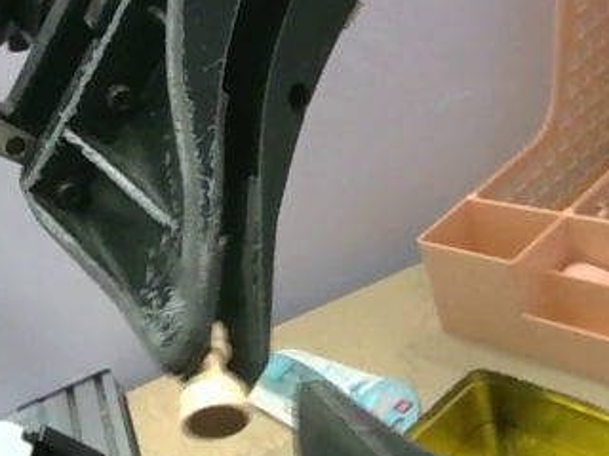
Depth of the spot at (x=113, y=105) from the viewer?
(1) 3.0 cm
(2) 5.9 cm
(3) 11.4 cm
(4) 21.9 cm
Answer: (4)
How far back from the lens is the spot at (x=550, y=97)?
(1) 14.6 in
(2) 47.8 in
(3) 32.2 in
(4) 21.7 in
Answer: (3)
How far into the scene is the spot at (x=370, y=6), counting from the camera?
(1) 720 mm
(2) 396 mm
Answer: (1)
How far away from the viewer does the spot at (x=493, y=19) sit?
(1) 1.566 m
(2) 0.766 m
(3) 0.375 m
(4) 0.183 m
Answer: (2)
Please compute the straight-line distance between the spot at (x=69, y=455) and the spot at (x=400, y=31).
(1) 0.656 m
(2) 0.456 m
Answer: (2)
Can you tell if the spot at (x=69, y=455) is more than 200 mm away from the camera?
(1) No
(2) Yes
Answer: (2)
